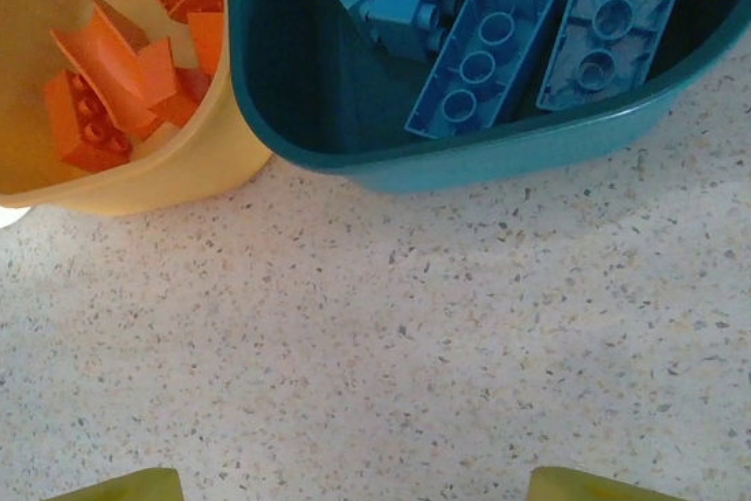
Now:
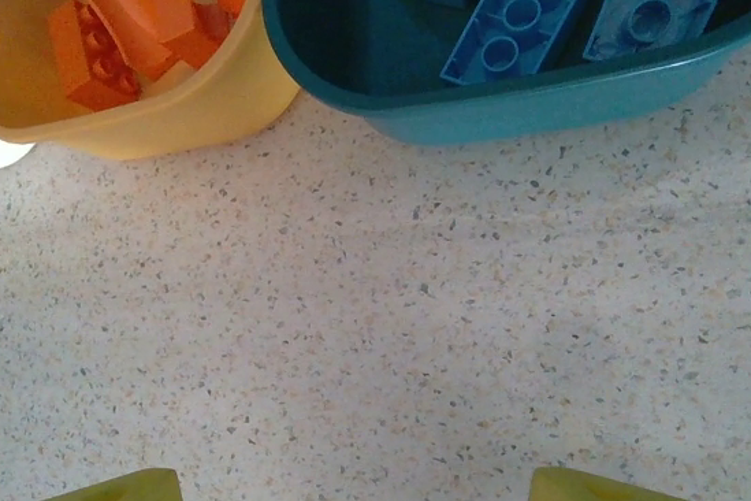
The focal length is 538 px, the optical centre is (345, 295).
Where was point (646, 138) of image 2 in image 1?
[606, 178]
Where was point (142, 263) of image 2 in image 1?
[136, 314]
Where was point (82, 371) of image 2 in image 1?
[80, 422]
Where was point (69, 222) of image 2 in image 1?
[66, 277]
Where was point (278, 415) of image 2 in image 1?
[267, 459]
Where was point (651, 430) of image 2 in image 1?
[628, 464]
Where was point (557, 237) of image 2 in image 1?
[527, 276]
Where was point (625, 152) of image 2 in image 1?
[587, 192]
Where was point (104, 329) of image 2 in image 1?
[100, 379]
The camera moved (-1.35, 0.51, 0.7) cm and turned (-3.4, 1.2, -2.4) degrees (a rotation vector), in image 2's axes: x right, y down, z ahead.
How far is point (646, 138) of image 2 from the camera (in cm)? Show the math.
Same point in image 1: (606, 178)
Lens distortion: small
Without the rotation = (606, 178) rotated by (3.4, -1.2, 2.4) degrees = (601, 156)
Disparity in x = 601 - 646 = -45 px
Pixels from centre = 601 - 345 = 256 px
Depth = (focal length * move right - pixels from centre * move ahead) / disparity = (538 * (-1.35) - 256 * 0.7) / (-45) = (-726.3 - 179.2) / (-45) = -905.5 / (-45) = 20.1 cm
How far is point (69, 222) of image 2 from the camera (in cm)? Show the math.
Same point in image 1: (66, 277)
Lens distortion: small
Without the rotation = (66, 277) rotated by (3.4, -1.2, 2.4) degrees = (52, 232)
Disparity in x = 52 - 69 = -17 px
Pixels from centre = 52 - 345 = -293 px
Depth = (focal length * move right - pixels from centre * move ahead) / disparity = (538 * (-1.35) - (-293) * 0.7) / (-17) = (-726.3 - (-205.1)) / (-17) = -521.2 / (-17) = 30.7 cm
